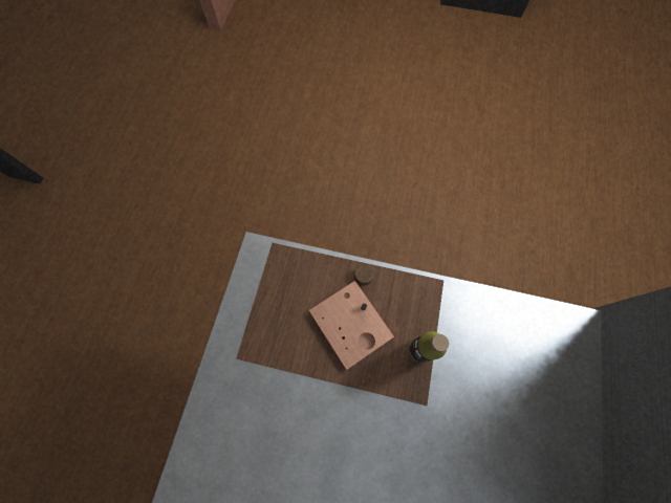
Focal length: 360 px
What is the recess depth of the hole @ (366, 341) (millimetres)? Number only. 15
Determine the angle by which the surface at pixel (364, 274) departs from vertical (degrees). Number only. 90
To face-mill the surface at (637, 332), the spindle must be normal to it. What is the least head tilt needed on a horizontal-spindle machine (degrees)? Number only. 0
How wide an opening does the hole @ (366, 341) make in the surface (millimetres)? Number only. 38
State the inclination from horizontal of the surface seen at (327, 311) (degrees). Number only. 1
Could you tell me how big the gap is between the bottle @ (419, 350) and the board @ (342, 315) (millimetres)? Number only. 39
